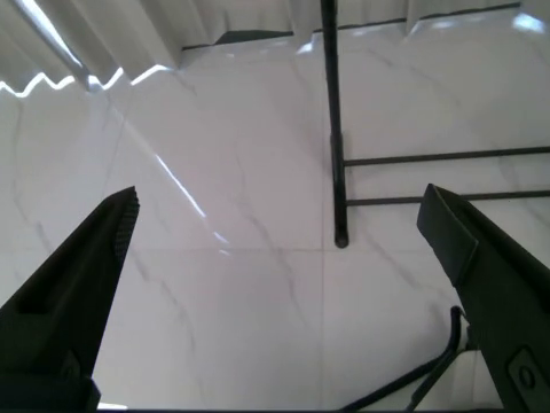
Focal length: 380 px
When you look at this picture and think about how far things are from the camera, which would you say is nearer, the spot at pixel (368, 322) or the spot at pixel (229, 76)? the spot at pixel (368, 322)
Depth reading at the spot at pixel (30, 99), in m? approx. 1.587 metres
From where this photo was taken, how far away is the spot at pixel (532, 22), in m? approx. 1.347 metres
Estimate the camera's range to the spot at pixel (154, 386). Report lengths in m. approx. 0.995 metres
Find the distance between the spot at pixel (529, 169) and the spot at pixel (229, 76). Report lengths in m. approx. 1.059 metres
what is distance of the spot at pixel (309, 342) to the camera
Report lengths in m. approx. 1.004 metres
Tell me how far into the scene the spot at pixel (529, 169) sits, measured from the camera. Report lengths in m. approx. 1.121 metres
